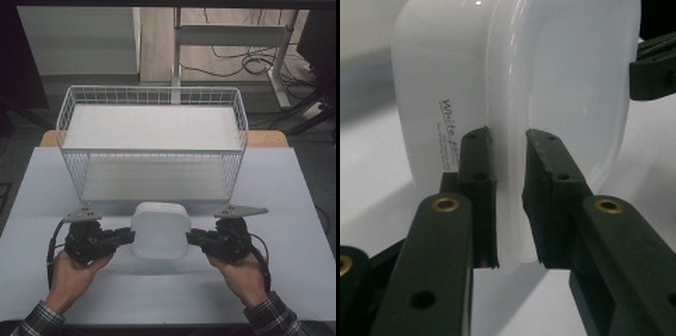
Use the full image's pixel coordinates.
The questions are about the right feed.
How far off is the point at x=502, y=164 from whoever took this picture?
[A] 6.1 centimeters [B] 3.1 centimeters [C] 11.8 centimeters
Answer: [C]
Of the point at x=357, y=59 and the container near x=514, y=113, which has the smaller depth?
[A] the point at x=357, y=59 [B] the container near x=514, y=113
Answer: [B]
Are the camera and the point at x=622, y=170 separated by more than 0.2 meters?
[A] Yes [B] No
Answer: [A]
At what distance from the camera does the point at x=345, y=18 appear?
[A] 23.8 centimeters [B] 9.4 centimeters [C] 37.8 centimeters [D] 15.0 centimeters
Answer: [A]
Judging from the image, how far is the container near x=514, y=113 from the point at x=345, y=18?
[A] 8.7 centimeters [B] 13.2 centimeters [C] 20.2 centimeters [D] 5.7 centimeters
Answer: [C]
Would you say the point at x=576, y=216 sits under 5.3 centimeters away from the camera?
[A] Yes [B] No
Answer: [B]
